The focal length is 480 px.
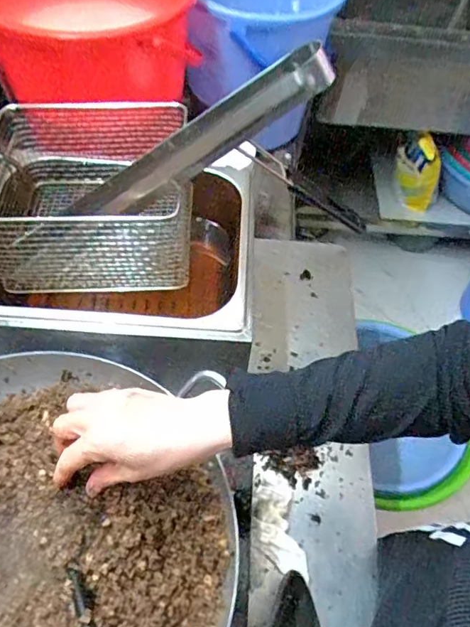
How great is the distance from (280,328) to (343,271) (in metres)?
0.151

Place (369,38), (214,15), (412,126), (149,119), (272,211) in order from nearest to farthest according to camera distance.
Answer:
(149,119) < (214,15) < (272,211) < (369,38) < (412,126)

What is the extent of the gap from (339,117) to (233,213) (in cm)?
89.3

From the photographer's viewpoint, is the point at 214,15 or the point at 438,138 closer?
the point at 214,15

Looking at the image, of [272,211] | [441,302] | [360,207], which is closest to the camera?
[272,211]

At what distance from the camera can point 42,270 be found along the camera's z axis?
0.508 m

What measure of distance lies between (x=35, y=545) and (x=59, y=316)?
22.6cm

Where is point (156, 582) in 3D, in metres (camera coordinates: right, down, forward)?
(-0.064, 0.219, 0.386)

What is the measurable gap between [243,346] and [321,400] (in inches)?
6.44

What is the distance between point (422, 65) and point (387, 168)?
1.296 feet

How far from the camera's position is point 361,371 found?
1.221 feet

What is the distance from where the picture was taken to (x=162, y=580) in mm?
388

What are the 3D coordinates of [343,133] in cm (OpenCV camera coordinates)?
(32.3, -53.2, 146.1)

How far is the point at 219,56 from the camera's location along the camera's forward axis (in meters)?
0.859

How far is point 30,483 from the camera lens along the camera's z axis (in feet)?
1.271

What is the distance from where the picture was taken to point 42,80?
688mm

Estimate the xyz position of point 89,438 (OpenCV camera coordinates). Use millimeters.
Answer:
(-103, 88, 337)

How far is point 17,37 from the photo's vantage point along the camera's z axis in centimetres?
63.4

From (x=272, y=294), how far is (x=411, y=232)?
109.6 centimetres

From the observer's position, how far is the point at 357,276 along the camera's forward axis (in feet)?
5.816

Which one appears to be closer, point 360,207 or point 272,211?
point 272,211

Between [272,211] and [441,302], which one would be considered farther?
[441,302]

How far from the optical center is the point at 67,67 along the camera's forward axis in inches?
26.18
